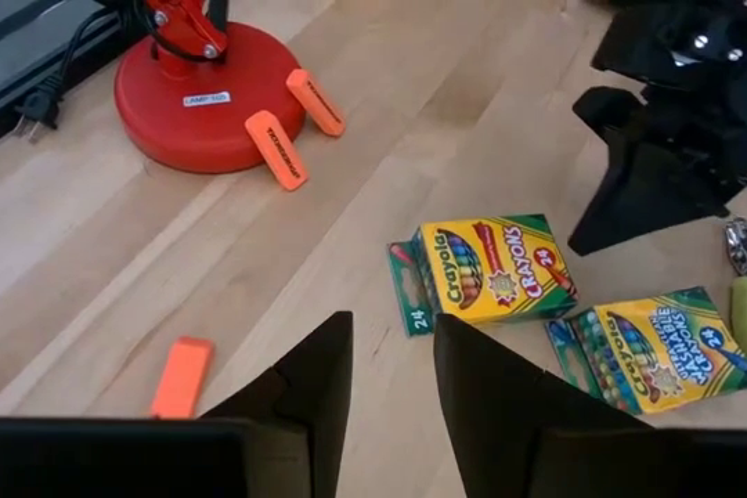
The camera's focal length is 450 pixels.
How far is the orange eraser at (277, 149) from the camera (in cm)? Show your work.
True size ≈ 6.0 cm
Edges: (255, 113), (299, 185)
Apparent size = √((299 - 255)² + (185 - 113)²) = 84 px
Depth = focal length · true size / apparent size = 450 · 6.0 / 84 = 32.1 cm
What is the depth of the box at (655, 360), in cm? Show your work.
True size ≈ 7.2 cm
Edges: (640, 298), (668, 408)
Apparent size = √((668 - 640)² + (408 - 298)²) = 114 px
Depth = focal length · true size / apparent size = 450 · 7.2 / 114 = 28.4 cm
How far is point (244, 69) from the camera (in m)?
0.35
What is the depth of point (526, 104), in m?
0.42
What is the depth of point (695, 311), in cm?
30.9
